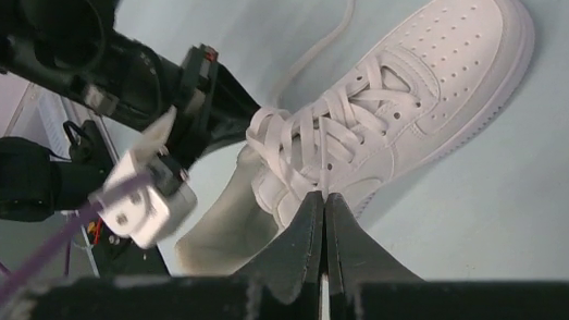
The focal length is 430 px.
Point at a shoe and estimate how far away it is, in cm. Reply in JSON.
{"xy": [429, 87], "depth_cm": 25.3}
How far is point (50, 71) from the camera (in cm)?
25.7
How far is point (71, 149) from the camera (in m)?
0.617
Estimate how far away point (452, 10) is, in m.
0.262
